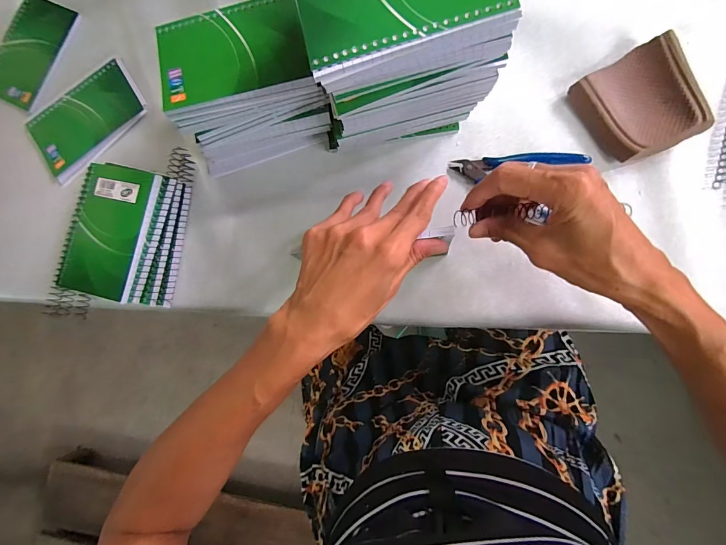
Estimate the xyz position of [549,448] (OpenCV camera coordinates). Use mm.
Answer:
(204, 192, 396)

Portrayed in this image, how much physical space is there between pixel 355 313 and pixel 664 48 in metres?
0.352

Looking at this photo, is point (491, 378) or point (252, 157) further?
point (491, 378)

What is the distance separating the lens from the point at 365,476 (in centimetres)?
38.2

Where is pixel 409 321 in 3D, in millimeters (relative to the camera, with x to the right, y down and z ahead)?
(45, 46, 347)

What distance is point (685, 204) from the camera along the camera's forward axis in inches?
12.47

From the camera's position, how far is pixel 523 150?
13.67 inches

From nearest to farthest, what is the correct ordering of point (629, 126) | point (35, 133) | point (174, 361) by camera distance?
point (629, 126) → point (35, 133) → point (174, 361)

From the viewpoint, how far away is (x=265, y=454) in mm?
1256

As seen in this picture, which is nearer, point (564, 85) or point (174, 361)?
point (564, 85)

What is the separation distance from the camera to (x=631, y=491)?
3.671ft

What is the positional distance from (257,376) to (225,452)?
69 millimetres

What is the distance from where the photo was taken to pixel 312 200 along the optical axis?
1.214 feet

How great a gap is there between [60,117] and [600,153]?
1.882 feet

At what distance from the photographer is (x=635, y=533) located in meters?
1.090

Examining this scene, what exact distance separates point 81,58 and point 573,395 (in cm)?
72.0

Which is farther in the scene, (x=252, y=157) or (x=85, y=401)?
(x=85, y=401)

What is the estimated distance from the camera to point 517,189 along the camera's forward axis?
231 millimetres

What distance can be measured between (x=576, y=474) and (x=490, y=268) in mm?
242

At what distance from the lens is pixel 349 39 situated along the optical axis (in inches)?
9.00

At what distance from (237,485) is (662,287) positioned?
4.440 feet

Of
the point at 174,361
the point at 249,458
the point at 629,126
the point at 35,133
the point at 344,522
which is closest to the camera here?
the point at 629,126

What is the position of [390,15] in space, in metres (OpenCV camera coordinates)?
(0.017, -0.161, 0.227)
